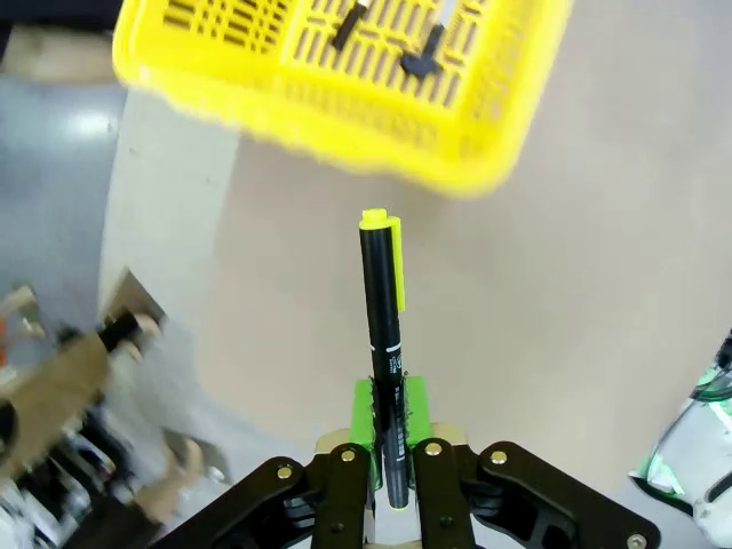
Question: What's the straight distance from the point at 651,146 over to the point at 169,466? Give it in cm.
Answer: It's about 234.2 cm.

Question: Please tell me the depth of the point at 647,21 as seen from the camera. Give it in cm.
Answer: It's 28.2 cm away.

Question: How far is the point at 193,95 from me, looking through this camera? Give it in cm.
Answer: It's about 21.1 cm away.

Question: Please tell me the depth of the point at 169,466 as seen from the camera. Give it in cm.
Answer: Its depth is about 190.0 cm.

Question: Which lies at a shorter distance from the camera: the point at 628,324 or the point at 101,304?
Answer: The point at 628,324 is closest.

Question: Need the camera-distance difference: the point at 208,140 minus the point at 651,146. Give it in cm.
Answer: Around 100.7 cm deeper.

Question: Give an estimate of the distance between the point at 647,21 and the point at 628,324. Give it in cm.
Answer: That's roughly 32.5 cm.

